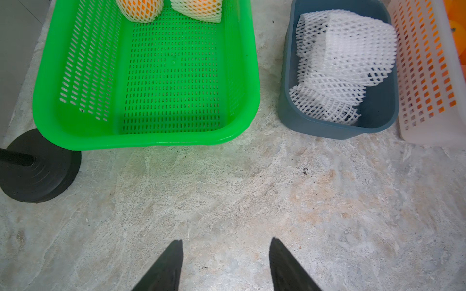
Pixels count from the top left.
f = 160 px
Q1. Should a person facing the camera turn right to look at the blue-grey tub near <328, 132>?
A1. no

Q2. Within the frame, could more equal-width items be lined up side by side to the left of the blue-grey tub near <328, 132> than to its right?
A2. yes

